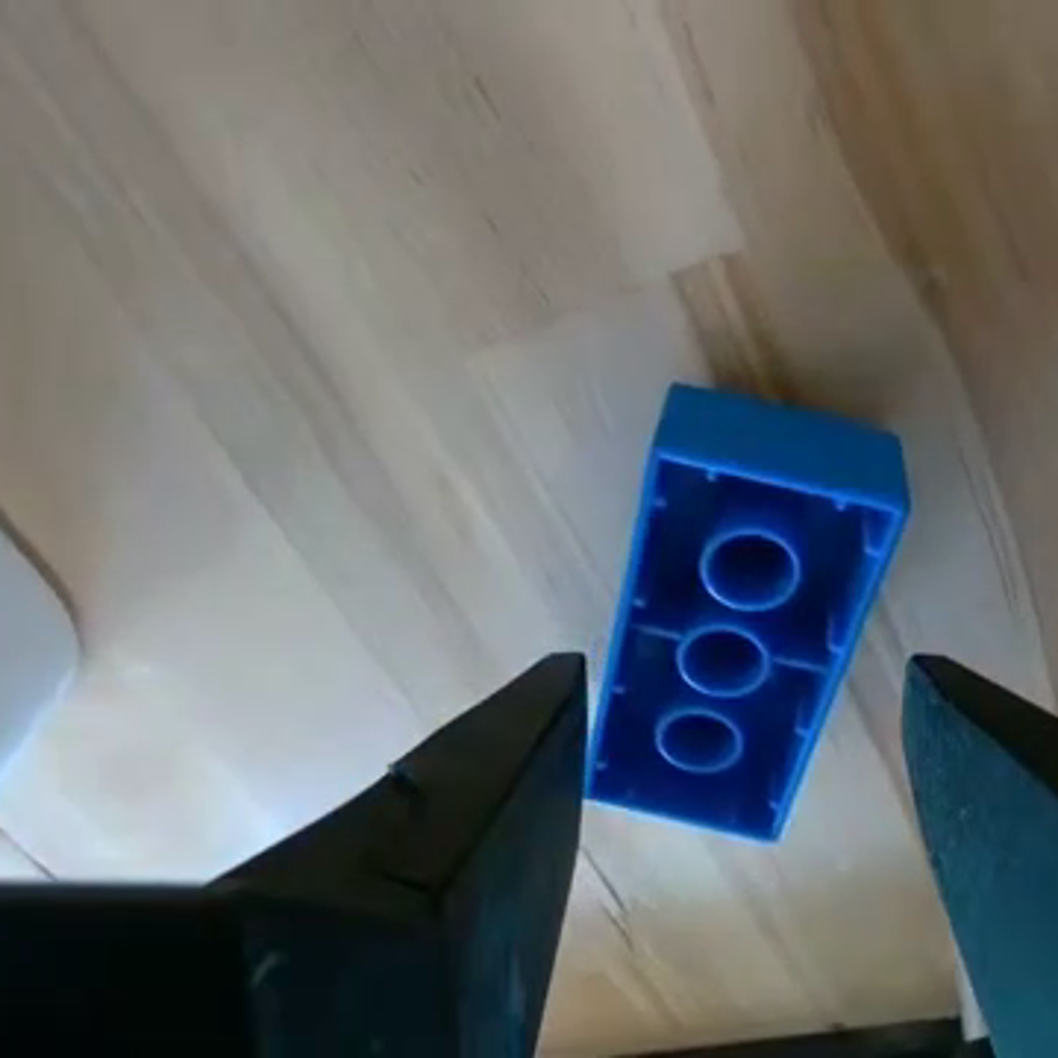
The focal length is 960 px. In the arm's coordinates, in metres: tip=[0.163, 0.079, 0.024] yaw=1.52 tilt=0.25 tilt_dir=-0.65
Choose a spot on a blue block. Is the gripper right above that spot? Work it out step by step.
Blue block: at (739, 612)
Going straight down, the gripper lands at: (772, 603)
Offset right in the picture ≈ -0.005 m
Offset up in the picture ≈ -0.003 m
Picture right, in the arm's axes = (cos(yaw), sin(yaw)) = (cos(1.52), sin(1.52)) = (0.051, 0.999)
Picture up, in the arm's axes = (-sin(yaw), cos(yaw)) = (-0.999, 0.051)
Move = offset right × picture right + offset up × picture up = -0.005 × (0.051, 0.999) + (-0.003) × (-0.999, 0.051) = (0.003, -0.005) m
Goal = tip + move = (0.163, 0.079) + (0.003, -0.005) = (0.166, 0.074) m
Distance to move = √(0.003² + (-0.005)²) = 0.006 m
Lined up (within 0.02 m)? 0.006 < 0.02, so yes
